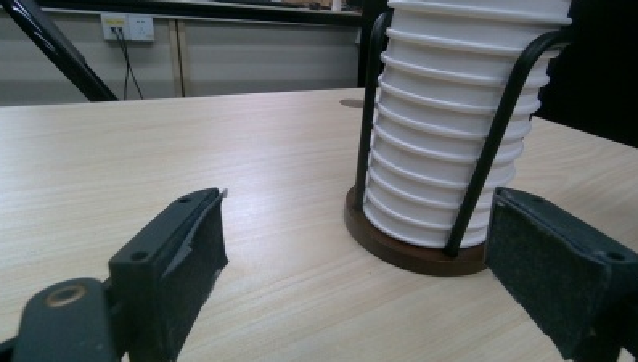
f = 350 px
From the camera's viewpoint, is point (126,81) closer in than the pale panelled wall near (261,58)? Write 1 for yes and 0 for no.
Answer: 1
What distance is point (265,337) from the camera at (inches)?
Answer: 6.0 inches
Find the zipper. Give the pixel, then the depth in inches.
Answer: I don't see the zipper anywhere in the frame.
